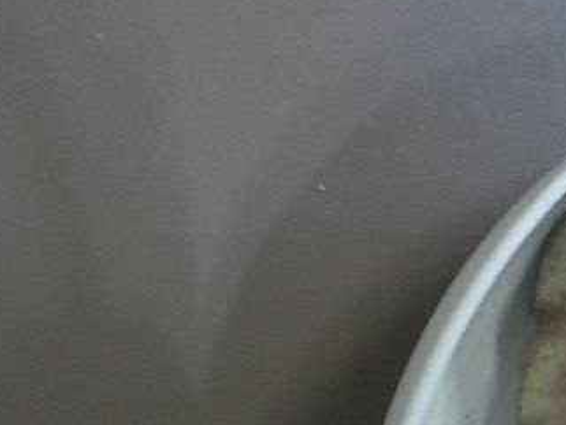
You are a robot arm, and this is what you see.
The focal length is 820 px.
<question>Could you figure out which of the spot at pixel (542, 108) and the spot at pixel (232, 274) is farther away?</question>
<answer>the spot at pixel (542, 108)</answer>
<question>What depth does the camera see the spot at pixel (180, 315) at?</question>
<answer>approximately 17.4 centimeters</answer>
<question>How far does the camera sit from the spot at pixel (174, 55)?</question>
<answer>approximately 16.9 centimeters</answer>
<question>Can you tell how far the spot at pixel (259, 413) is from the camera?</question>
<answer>approximately 18.2 centimeters</answer>
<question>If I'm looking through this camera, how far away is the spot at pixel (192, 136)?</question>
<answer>approximately 17.2 centimeters</answer>
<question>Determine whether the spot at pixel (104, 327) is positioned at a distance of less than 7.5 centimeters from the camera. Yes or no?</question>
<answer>no</answer>
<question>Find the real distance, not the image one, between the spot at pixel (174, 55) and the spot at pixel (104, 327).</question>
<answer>approximately 5.8 centimeters</answer>
